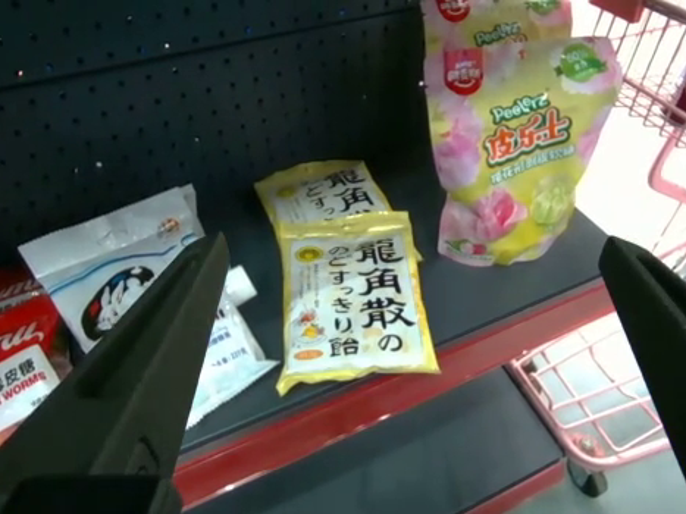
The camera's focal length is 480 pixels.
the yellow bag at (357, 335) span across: 12.3 cm
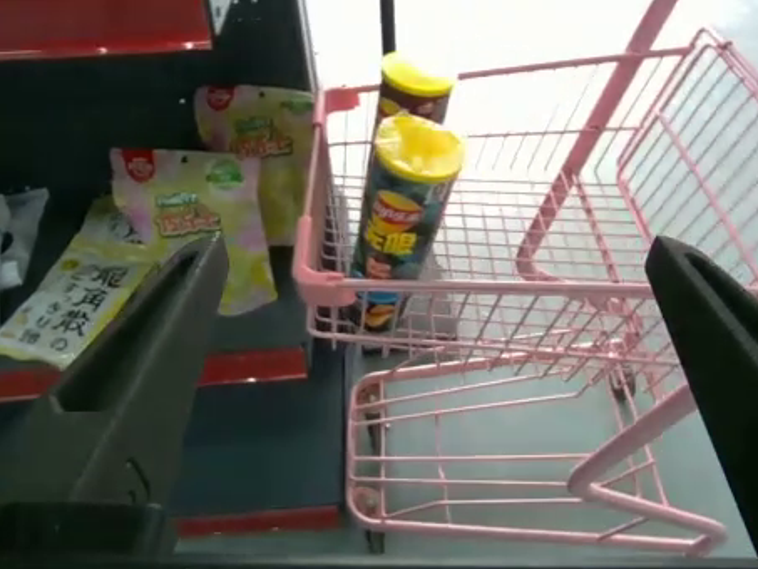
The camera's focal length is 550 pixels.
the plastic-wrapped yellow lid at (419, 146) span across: 6.6 cm
